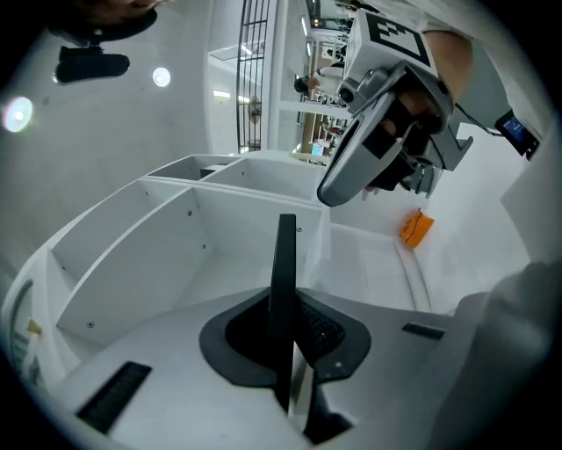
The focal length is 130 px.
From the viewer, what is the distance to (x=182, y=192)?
26.3cm

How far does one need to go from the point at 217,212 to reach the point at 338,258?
0.43 meters

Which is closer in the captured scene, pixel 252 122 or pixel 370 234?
pixel 370 234

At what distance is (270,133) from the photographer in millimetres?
3494

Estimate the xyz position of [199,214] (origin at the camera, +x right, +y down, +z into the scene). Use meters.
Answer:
(-0.229, -0.026, 0.336)

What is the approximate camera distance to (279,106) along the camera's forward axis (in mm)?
3062

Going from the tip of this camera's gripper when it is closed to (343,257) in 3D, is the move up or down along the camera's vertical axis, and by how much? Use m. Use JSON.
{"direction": "down", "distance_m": 0.074}

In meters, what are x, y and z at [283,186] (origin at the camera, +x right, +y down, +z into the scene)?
(0.007, -0.158, 0.546)

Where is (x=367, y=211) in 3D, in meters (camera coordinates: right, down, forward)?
(0.382, -0.057, 0.528)

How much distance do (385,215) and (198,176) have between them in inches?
37.12

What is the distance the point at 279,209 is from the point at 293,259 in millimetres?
177

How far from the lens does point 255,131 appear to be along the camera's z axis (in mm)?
3727

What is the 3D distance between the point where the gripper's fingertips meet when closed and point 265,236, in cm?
22.6

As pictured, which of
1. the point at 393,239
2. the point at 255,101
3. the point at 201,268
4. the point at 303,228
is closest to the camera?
the point at 303,228

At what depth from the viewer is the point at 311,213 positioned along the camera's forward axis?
25.4 cm

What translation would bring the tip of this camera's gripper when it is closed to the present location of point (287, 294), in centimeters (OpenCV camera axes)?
(-0.4, -0.3, -2.2)

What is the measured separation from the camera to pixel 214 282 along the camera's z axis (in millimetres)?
352

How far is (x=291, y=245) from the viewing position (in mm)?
107

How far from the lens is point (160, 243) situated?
0.23 meters

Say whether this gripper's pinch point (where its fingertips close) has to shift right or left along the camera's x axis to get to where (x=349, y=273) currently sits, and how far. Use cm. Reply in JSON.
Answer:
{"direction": "right", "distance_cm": 22.8}

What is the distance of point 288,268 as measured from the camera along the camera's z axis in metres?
0.10

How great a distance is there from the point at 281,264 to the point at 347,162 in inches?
3.64

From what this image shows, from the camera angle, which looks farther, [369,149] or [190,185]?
[190,185]

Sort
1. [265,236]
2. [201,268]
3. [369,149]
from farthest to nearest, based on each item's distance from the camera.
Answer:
[201,268]
[265,236]
[369,149]

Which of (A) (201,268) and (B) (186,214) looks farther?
(A) (201,268)

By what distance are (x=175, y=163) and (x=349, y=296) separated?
2.799 feet

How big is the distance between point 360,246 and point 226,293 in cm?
53.3
